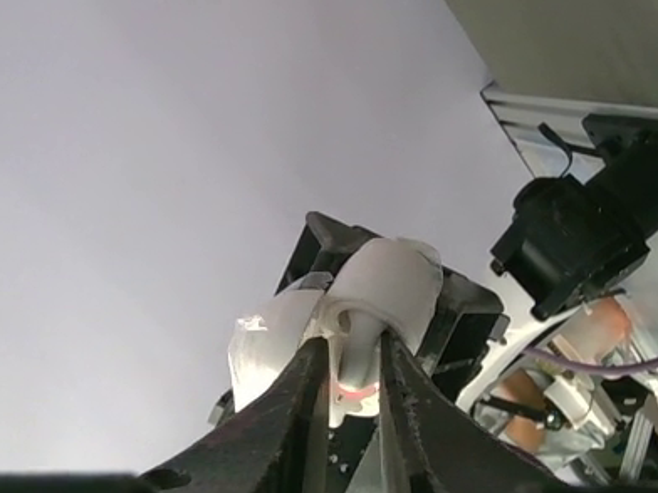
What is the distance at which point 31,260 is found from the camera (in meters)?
0.705

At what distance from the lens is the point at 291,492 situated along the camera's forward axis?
67mm

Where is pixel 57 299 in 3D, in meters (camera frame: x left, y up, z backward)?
(0.289, -0.057, -0.721)

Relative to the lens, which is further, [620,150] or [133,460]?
[133,460]

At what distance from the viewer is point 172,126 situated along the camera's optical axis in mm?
695

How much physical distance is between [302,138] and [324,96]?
0.051 metres

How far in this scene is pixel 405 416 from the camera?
0.095 meters

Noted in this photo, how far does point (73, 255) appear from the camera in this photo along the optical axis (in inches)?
28.00

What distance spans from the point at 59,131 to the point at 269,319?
60.8 centimetres

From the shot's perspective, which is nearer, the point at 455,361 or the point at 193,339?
the point at 455,361

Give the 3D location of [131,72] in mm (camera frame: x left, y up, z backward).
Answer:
(197, 174, -674)

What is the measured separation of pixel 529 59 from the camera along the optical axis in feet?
1.940

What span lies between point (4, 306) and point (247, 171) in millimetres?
292

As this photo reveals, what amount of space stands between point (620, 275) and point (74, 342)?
0.568m

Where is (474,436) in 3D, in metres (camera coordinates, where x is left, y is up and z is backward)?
(-0.020, -0.026, -0.087)

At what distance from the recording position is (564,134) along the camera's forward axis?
632 millimetres

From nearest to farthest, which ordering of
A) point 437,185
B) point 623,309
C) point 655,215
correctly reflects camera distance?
point 655,215
point 437,185
point 623,309

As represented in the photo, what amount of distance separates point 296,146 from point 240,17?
0.143 m

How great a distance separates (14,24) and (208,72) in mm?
184

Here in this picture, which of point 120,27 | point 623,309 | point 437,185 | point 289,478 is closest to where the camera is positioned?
point 289,478

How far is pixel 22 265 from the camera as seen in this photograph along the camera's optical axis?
0.705 m

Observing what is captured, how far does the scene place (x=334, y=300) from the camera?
0.463 ft

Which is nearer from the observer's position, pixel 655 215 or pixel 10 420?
pixel 655 215
